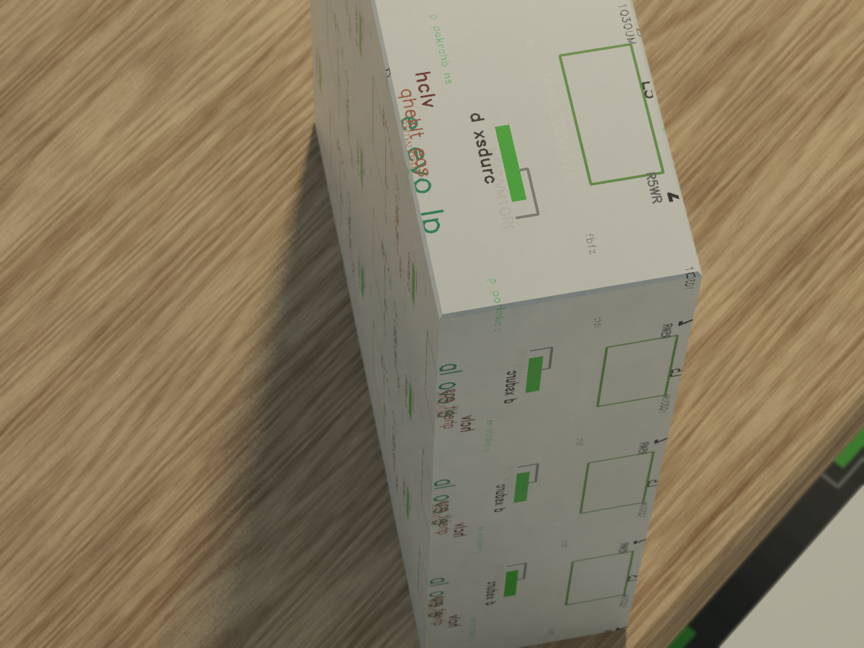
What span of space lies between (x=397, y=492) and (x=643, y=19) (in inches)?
6.84

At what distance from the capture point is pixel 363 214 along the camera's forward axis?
2.509 feet

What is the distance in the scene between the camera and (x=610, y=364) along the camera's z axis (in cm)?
66.1

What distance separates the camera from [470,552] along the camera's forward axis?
746 millimetres

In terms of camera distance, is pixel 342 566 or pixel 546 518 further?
pixel 342 566

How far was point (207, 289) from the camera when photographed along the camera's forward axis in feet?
2.817

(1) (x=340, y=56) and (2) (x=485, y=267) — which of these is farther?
(1) (x=340, y=56)

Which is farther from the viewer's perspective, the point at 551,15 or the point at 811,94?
the point at 811,94

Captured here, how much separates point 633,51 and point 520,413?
0.083 metres

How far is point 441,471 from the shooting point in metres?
0.696

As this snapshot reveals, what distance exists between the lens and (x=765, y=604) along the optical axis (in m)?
0.559

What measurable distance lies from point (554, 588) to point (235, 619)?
9.1 centimetres

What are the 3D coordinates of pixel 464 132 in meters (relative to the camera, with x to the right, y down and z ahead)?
(0.007, -0.039, 0.642)

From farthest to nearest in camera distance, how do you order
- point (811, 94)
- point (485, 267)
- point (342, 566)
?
point (811, 94) → point (342, 566) → point (485, 267)

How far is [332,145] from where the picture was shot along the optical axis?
82.9 cm

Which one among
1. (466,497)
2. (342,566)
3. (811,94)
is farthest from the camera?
(811,94)

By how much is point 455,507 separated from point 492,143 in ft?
0.362

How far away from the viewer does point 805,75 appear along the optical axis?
89.0 cm

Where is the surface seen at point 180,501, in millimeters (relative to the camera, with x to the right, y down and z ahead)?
(-66, 47, 832)

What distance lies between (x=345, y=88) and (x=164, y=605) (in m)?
0.153

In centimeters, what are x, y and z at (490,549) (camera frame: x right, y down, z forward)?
(1.4, 5.3, 74.6)

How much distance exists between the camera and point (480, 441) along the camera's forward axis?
0.685m

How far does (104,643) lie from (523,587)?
0.380ft
